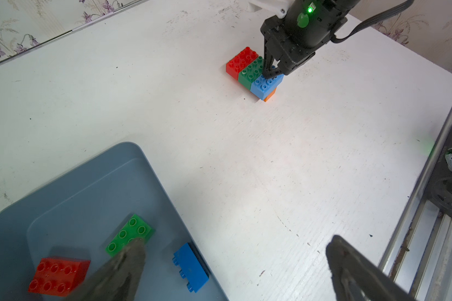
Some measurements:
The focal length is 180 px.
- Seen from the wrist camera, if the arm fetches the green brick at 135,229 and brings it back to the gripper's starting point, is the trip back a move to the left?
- No.
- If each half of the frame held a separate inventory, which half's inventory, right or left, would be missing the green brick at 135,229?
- Right.
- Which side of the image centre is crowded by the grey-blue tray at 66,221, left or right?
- Left.
